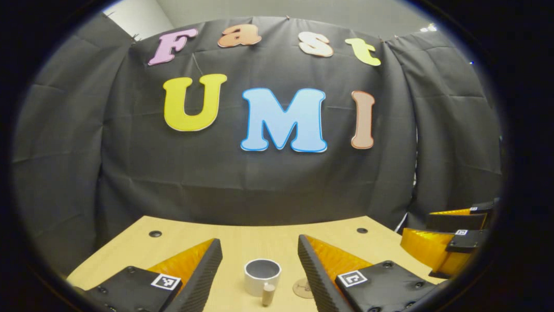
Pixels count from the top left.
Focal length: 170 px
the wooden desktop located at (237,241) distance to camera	20.9 inches
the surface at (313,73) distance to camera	27.7 inches
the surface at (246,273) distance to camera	10.7 inches
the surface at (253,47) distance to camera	26.2 inches
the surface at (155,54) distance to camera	22.9 inches
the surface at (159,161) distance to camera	23.7 inches
